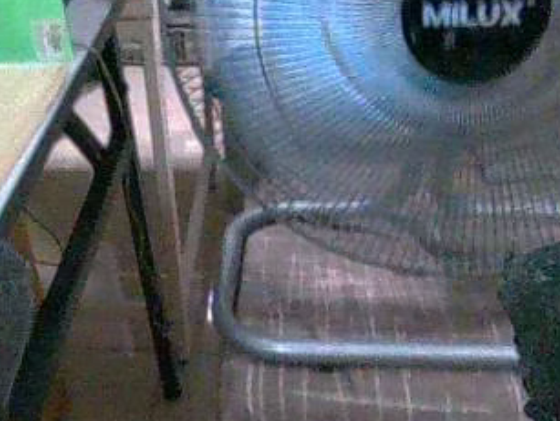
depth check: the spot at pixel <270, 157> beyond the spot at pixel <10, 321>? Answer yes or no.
Yes.
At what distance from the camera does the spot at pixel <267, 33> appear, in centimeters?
51.2
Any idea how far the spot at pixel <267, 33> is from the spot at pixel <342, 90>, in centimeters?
6.5
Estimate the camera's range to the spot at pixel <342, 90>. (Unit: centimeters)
51.8
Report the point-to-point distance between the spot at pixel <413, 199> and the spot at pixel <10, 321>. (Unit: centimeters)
50.4
